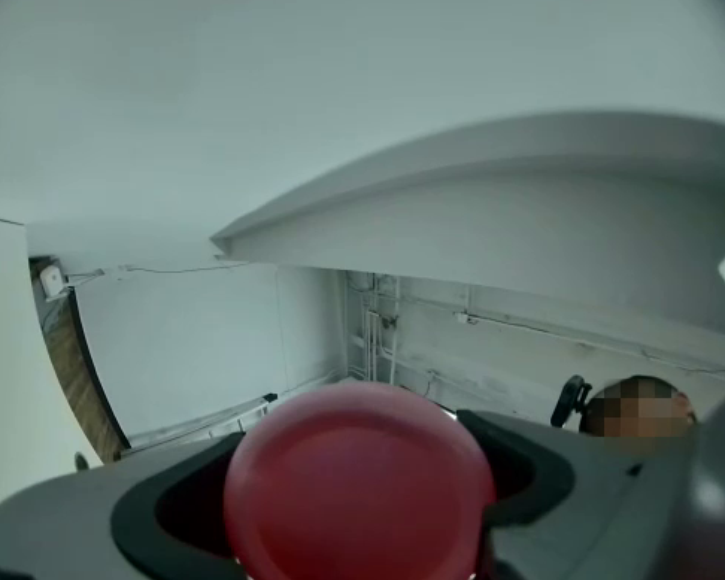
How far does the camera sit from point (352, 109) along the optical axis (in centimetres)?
15.7

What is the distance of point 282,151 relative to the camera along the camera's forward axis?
228 millimetres

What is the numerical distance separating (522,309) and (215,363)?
3.025 metres

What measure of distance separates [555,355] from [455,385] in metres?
1.024

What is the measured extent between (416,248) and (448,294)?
1818mm

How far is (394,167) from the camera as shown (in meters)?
0.298

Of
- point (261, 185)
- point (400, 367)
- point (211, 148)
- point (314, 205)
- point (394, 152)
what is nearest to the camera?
point (211, 148)

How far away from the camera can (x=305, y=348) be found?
294.2cm

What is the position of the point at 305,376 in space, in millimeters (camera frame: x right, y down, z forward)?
(-812, 1228, 2996)

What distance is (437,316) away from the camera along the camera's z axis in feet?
7.858

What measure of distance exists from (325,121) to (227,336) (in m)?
2.581

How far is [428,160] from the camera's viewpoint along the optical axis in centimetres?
26.3

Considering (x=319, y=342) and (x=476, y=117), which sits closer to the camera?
(x=476, y=117)

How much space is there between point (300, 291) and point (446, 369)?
1.978 m

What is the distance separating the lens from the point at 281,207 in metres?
0.576

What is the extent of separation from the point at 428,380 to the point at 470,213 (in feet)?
8.461

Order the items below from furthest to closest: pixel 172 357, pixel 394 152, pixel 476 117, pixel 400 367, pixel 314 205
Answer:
pixel 400 367 → pixel 172 357 → pixel 314 205 → pixel 394 152 → pixel 476 117

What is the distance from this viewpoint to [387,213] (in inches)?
18.25

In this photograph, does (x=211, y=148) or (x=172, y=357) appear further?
(x=172, y=357)

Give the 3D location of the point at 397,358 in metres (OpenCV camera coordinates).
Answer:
(0.444, 0.854, 2.725)

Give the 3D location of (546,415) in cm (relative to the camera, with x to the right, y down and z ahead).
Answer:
(171.9, 111.3, 158.3)

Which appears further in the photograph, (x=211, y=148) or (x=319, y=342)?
(x=319, y=342)

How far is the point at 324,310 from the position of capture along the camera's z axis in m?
3.086
